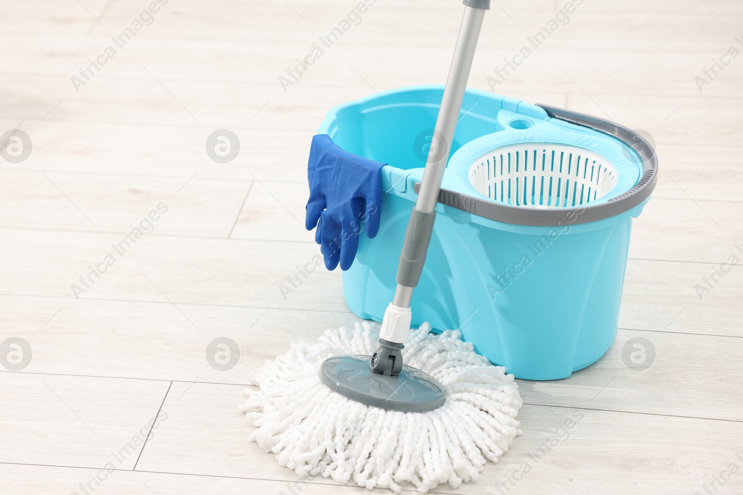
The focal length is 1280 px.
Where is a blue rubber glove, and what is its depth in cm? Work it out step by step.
Position in the image: (342, 199)
Edge pixels: (328, 136), (345, 269)
Apparent span = sqrt((345 - 328)**2 + (269 - 136)**2) = 134 px
Physical span ~ 16.5 cm
Depth = focal length * physical span / apparent span = 1280 * 16.5 / 134 = 157.6 cm
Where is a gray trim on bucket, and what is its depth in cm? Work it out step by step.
Position in the image: (562, 212)
Edge pixels: (415, 190), (655, 157)
Apparent span = sqrt((655 - 415)**2 + (190 - 157)**2) = 242 px
Physical span ~ 27.8 cm
Depth = focal length * physical span / apparent span = 1280 * 27.8 / 242 = 147.0 cm
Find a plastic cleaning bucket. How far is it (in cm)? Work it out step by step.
Position in the image: (504, 223)
Edge pixels: (334, 108), (618, 305)
Apparent span = sqrt((618 - 334)**2 + (305 - 108)**2) = 346 px
Physical span ~ 42.5 cm
Depth = focal length * physical span / apparent span = 1280 * 42.5 / 346 = 157.2 cm
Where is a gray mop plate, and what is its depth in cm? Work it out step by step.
Position in the image: (381, 386)
Edge pixels: (319, 370), (443, 400)
Apparent span = sqrt((443 - 319)**2 + (400 - 370)**2) = 128 px
Physical span ~ 14.9 cm
Depth = focal length * physical span / apparent span = 1280 * 14.9 / 128 = 149.0 cm
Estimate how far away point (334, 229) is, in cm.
160.4
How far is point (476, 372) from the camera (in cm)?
153.7
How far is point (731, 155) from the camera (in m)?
2.055
